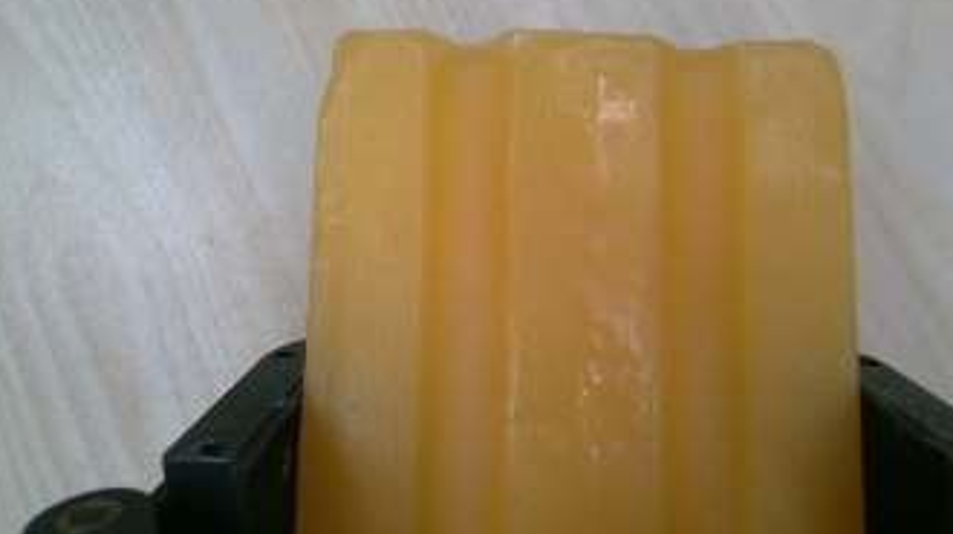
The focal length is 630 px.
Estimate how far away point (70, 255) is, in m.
0.120
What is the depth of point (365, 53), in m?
0.082
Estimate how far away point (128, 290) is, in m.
0.120
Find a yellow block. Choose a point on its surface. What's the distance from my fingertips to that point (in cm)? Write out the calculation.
Where the fingertips would meet: at (550, 374), depth ≈ 11.2 cm
Yellow block: at (581, 466), depth ≈ 7.5 cm
Ahead = object depth − fingertip depth = 7.5 − 11.2 = -3.7 cm
Right of the fingertips ≈ 0.1 cm
Down from the fingertips ≈ 0.8 cm
Straight-line distance = √(ahead² + right² + down²) = √((-3.7)² + 0.1² + 0.8²) = 3.8 cm
